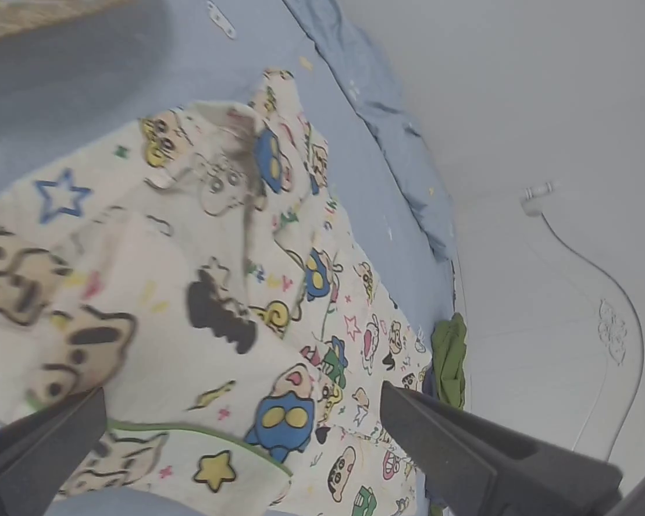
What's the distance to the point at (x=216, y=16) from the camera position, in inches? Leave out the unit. 9.5
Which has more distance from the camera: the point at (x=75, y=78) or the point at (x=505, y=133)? point at (x=505, y=133)
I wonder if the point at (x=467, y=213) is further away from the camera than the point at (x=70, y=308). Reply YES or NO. YES
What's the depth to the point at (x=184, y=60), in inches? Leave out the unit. 7.2
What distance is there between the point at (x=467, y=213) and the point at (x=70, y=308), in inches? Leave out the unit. 63.1
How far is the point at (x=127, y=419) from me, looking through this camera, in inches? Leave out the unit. 3.6
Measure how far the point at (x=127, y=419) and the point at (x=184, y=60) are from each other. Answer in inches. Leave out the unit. 9.3
